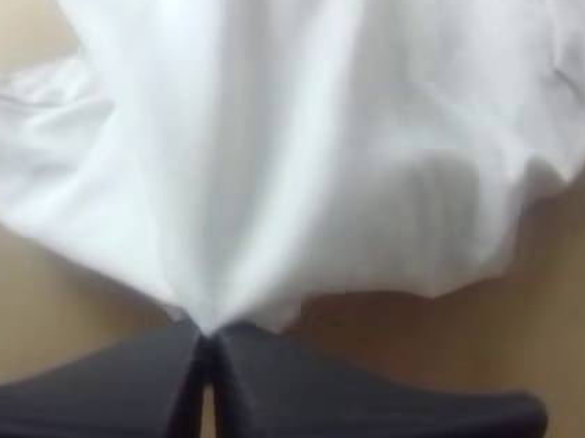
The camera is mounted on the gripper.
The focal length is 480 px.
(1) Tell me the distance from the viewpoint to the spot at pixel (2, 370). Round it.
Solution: 19 cm.
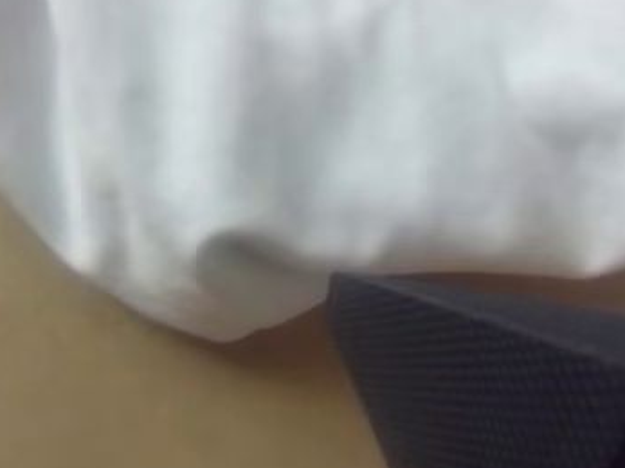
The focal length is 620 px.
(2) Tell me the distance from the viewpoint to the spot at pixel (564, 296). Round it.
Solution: 21 cm.
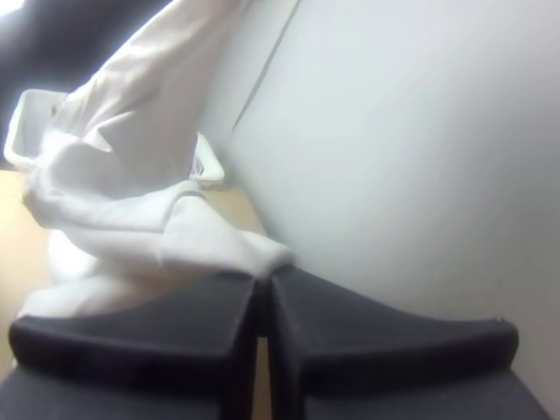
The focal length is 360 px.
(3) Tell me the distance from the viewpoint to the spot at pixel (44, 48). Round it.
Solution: 116 cm.
